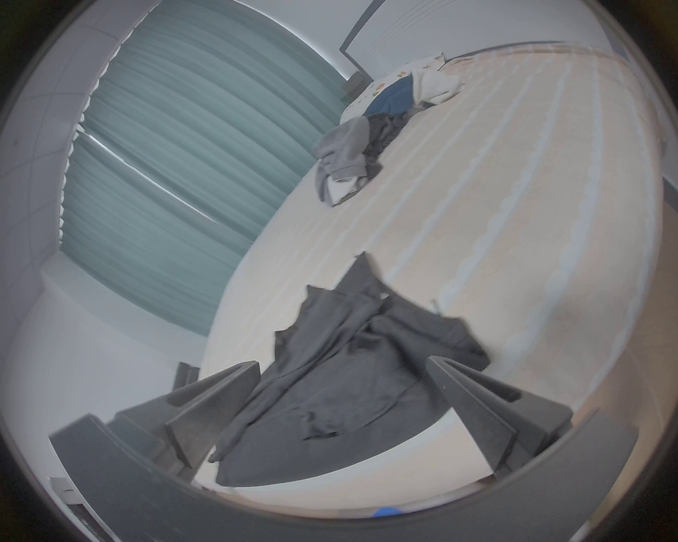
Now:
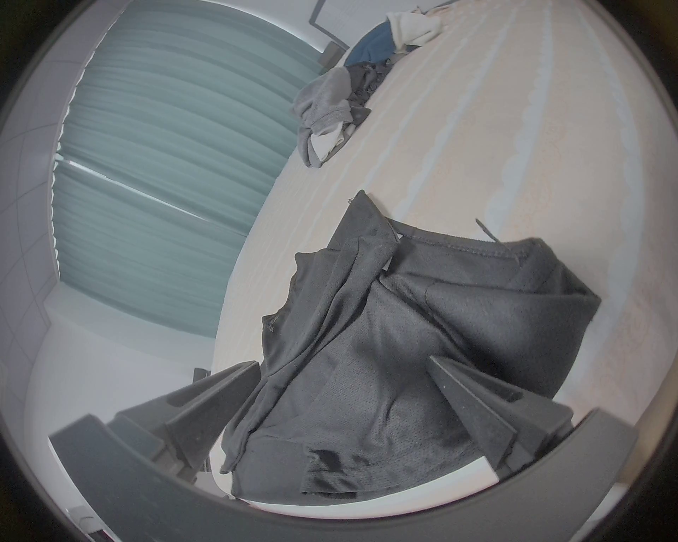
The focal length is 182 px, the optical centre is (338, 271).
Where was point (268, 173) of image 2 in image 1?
[280, 187]
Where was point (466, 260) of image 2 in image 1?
[420, 322]
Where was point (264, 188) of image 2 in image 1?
[273, 201]
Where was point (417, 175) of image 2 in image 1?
[405, 251]
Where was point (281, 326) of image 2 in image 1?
[289, 340]
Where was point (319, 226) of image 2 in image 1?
[327, 266]
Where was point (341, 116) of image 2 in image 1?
[357, 171]
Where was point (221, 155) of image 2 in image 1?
[238, 163]
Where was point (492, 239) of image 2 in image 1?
[437, 313]
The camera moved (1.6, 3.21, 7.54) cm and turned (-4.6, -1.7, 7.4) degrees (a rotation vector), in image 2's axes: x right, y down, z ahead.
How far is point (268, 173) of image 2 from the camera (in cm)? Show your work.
Same point in image 1: (280, 187)
Lens distortion: too large to triangulate
Estimated depth ≈ 131.9 cm
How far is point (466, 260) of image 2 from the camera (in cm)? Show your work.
Same point in image 1: (420, 322)
Lens distortion: too large to triangulate
Estimated depth ≈ 9.4 cm
